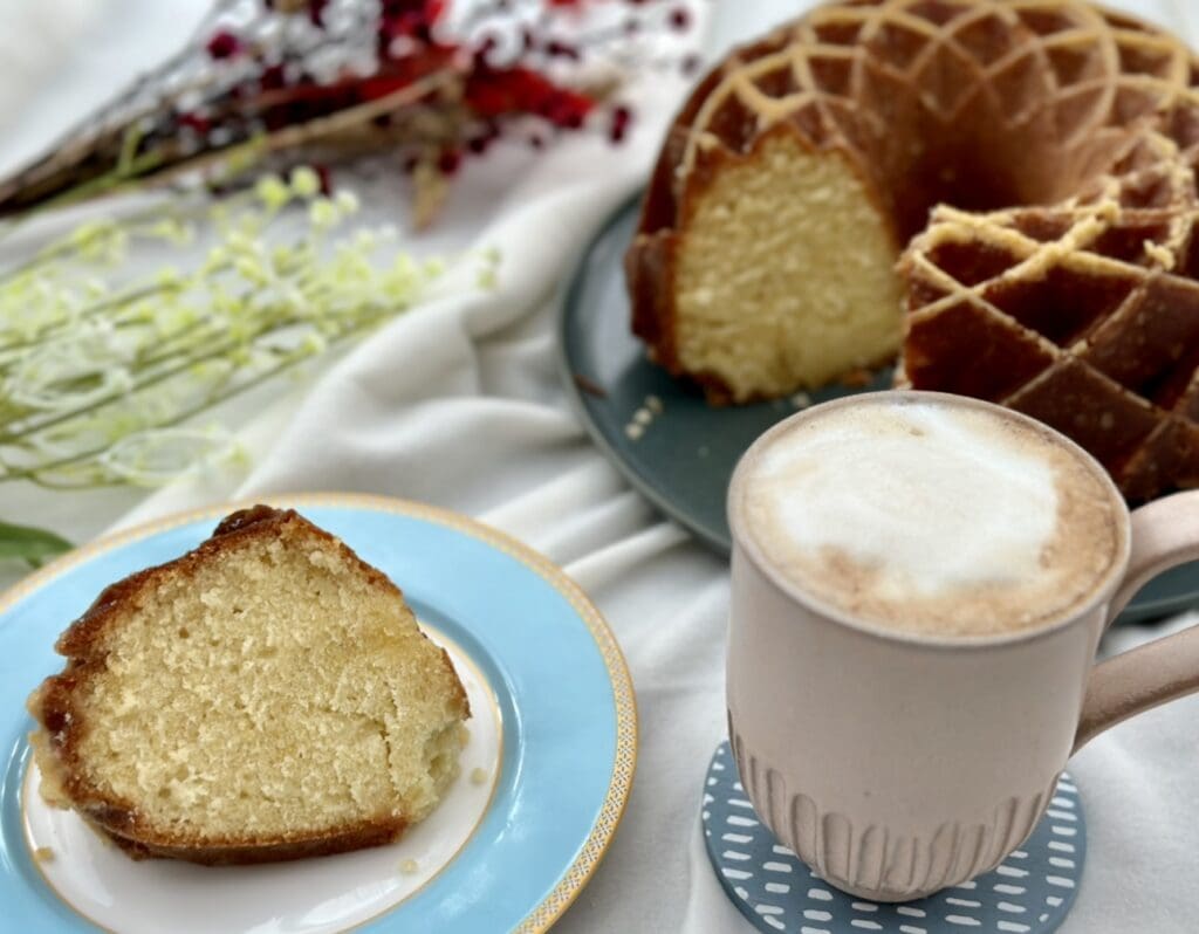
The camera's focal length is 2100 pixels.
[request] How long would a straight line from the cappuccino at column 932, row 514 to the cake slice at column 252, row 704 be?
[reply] 16.5 cm.
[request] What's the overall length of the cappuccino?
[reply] 7.9 cm.
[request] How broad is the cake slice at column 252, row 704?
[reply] 9.8 cm.
